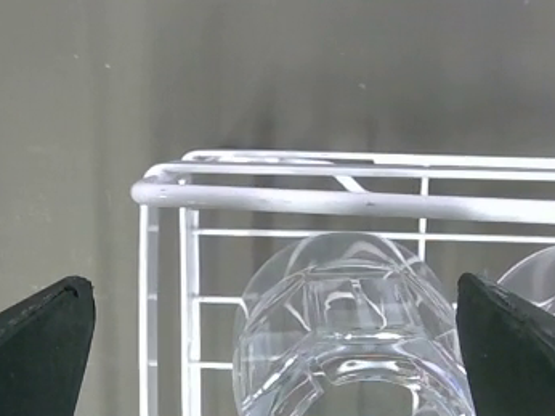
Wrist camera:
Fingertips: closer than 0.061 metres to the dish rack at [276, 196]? yes
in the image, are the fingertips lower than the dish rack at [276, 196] yes
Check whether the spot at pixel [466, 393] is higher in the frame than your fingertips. no
